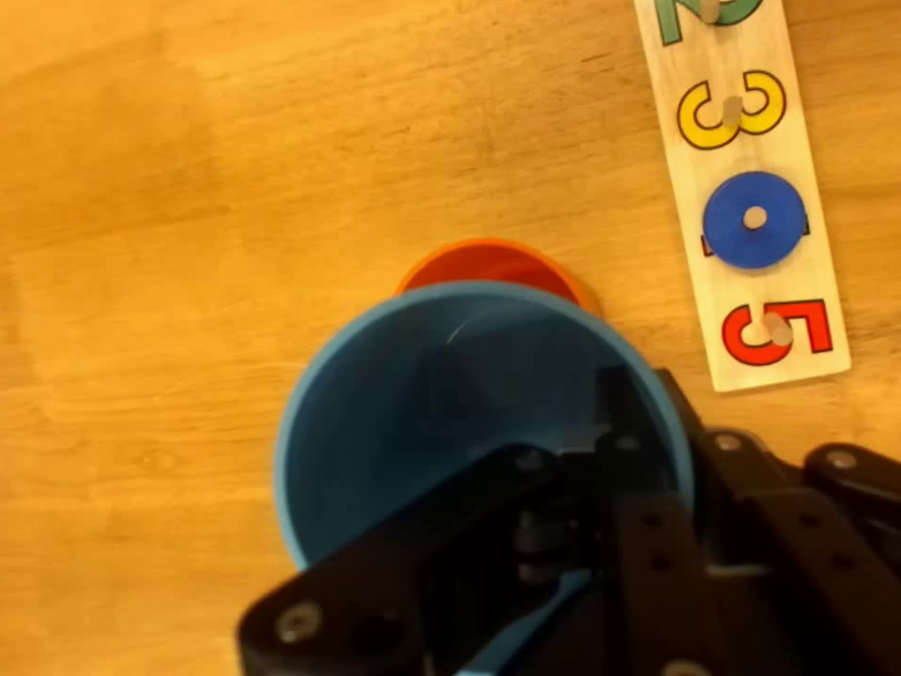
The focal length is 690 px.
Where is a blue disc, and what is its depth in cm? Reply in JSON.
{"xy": [731, 231], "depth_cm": 27.3}
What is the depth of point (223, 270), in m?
0.360
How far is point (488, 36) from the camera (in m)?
0.309
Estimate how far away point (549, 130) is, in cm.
30.7
